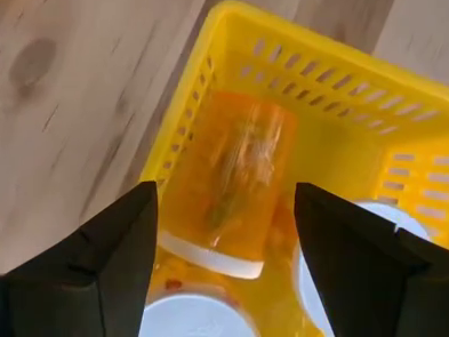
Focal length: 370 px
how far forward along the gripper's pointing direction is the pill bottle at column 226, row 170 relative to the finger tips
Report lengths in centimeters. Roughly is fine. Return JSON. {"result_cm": 4}
